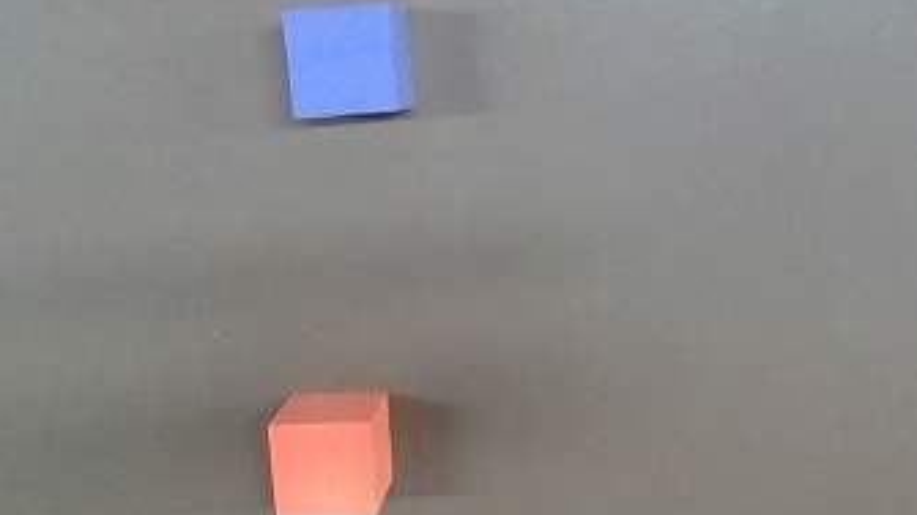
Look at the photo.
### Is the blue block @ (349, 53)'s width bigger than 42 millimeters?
Yes.

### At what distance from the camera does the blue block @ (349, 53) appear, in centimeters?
About 59.8 centimeters.

